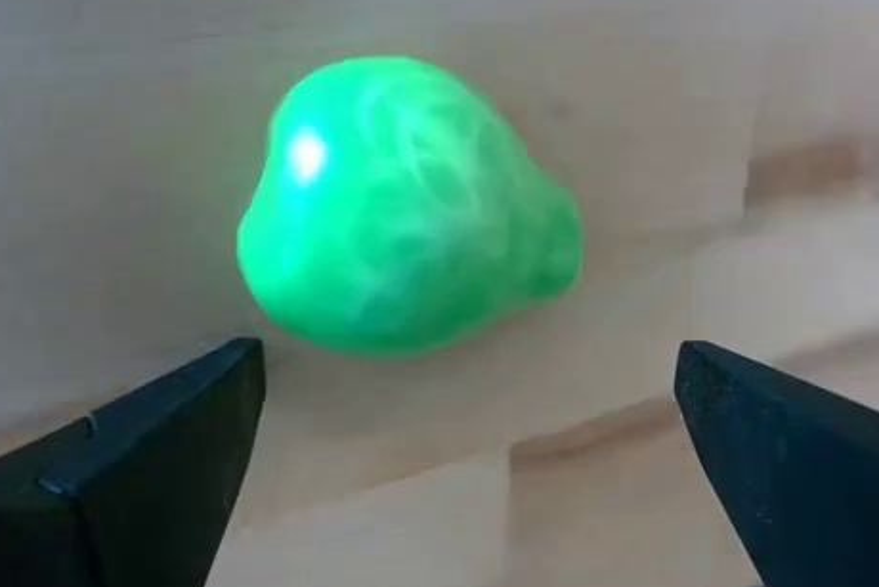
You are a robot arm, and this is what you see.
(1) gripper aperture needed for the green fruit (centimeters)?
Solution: 4.7cm
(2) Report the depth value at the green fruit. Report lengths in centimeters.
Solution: 8.5cm
